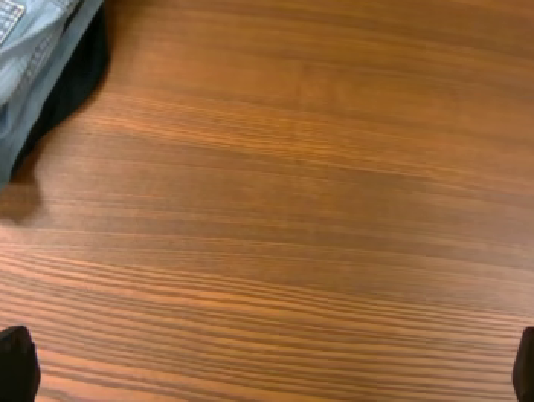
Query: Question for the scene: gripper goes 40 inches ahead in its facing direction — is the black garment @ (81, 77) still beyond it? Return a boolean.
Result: False
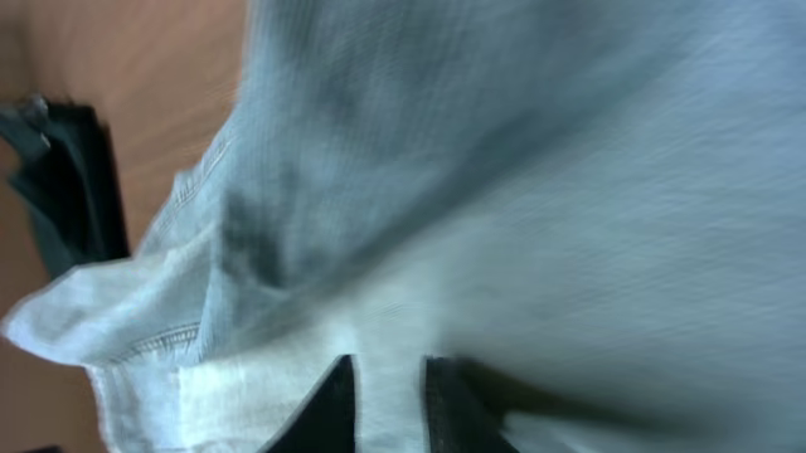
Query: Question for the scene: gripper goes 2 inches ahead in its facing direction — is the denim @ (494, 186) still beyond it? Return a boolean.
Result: False
